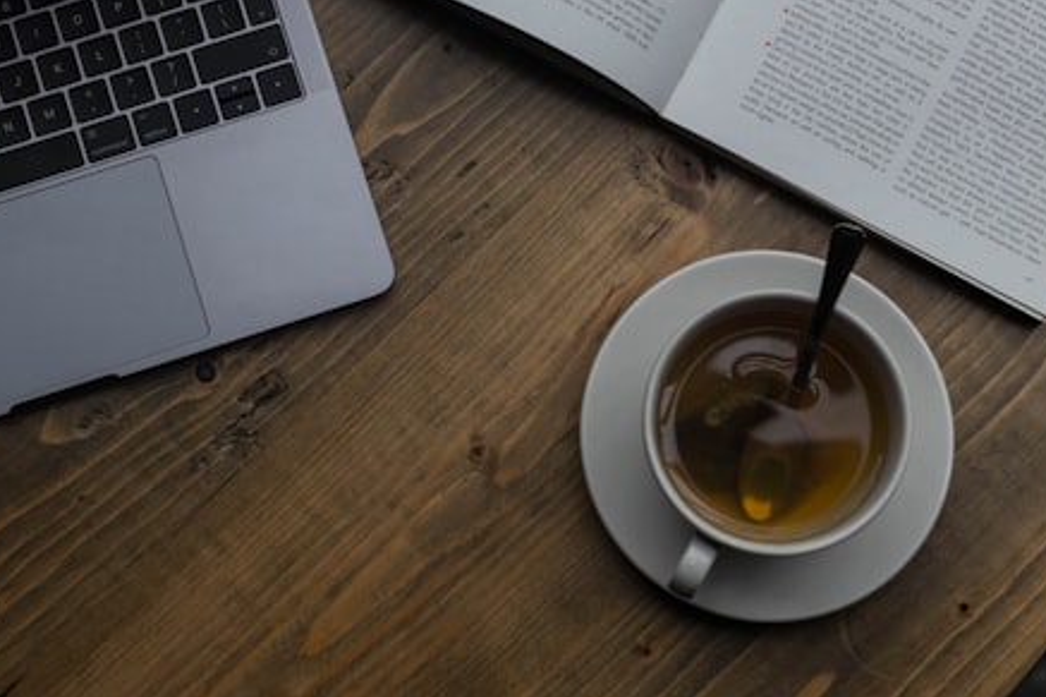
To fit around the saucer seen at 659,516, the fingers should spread 16 cm.
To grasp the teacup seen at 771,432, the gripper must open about 11 cm.
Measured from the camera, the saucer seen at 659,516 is 113 cm away.
